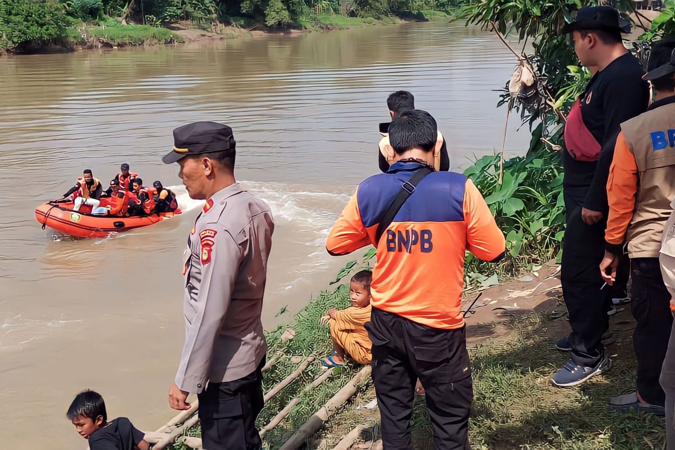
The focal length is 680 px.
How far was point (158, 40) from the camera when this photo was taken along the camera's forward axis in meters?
41.8

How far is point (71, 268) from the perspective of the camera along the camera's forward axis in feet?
33.1

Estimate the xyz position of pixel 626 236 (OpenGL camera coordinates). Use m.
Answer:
(1.33, -0.05, -3.13)

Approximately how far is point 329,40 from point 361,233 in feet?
152

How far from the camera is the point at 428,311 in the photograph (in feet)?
8.75

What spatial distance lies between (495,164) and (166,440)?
426cm

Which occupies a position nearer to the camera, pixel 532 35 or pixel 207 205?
pixel 207 205

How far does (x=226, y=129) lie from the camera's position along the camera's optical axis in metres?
2.78

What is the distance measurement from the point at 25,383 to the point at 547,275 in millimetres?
4811

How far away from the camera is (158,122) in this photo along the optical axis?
19766mm

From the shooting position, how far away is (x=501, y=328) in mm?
4727

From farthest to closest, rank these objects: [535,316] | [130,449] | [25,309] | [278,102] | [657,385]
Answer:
[278,102]
[25,309]
[535,316]
[130,449]
[657,385]

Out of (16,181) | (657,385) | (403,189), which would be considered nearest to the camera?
(403,189)

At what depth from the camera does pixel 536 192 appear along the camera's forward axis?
6.19 m

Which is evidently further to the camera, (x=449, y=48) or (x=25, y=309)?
(x=449, y=48)

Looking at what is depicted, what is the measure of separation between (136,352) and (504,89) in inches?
176

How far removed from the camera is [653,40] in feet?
16.9

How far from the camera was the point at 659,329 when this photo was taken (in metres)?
3.03

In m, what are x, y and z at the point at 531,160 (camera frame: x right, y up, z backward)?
(1.83, 0.61, -6.44)

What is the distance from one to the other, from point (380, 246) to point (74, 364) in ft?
16.5

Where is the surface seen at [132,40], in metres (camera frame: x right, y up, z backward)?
(-12.24, 10.99, -40.59)

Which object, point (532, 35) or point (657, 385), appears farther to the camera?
point (532, 35)

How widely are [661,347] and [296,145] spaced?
48.4 feet
